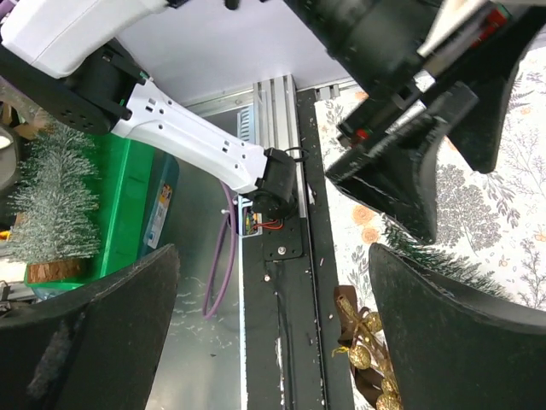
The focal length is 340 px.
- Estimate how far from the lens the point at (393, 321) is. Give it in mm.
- ~118 mm
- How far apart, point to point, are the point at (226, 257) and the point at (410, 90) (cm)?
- ~48.9 cm
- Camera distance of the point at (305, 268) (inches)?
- ~22.1 in
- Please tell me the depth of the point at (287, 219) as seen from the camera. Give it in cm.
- ~59.5 cm
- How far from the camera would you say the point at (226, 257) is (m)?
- ~0.614 m
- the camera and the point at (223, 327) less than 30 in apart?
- yes
